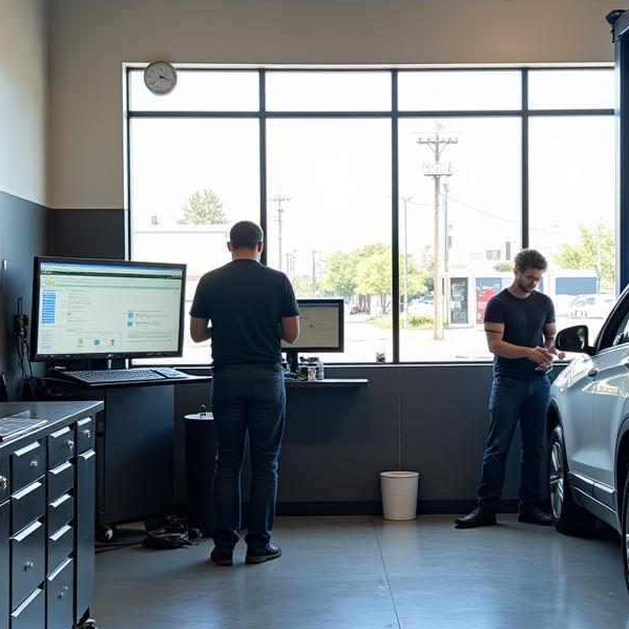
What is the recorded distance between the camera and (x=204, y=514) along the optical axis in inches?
267

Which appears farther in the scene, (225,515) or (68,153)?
(68,153)

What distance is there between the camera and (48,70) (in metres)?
7.67

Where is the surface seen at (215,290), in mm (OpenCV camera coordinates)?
(-532, -129, 5916)

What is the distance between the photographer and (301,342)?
7.31m

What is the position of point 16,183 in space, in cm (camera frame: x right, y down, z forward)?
(-183, -81, 680)

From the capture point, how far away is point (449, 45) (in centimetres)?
769

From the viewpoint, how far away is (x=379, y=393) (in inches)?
298

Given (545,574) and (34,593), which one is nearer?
(34,593)

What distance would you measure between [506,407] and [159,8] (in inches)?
144

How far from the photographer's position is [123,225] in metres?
7.66

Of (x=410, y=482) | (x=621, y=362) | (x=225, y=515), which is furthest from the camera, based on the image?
(x=410, y=482)

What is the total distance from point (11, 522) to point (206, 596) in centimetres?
198

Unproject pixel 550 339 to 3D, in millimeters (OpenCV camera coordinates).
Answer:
(1529, 163, 7012)

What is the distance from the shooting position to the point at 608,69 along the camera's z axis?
782 centimetres

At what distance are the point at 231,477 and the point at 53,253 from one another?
8.39ft

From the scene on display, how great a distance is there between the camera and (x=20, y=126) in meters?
6.89

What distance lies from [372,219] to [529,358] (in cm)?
168

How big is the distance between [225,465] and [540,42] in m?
3.86

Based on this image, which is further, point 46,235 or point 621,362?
point 46,235

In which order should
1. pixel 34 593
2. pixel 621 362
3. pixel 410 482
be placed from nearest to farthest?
pixel 34 593 → pixel 621 362 → pixel 410 482

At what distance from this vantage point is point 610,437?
16.5ft

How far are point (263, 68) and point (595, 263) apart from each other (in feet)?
9.04
